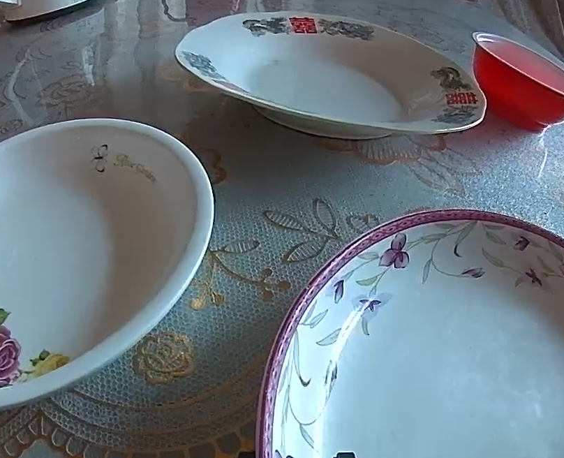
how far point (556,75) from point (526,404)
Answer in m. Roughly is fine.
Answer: 0.34 m
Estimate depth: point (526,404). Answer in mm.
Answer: 138 mm
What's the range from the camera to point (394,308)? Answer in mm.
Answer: 159 mm
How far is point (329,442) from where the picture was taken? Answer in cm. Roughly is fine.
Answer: 12 cm
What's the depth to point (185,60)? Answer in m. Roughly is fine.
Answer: 0.24 m
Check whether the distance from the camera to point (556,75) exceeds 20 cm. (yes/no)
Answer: Yes
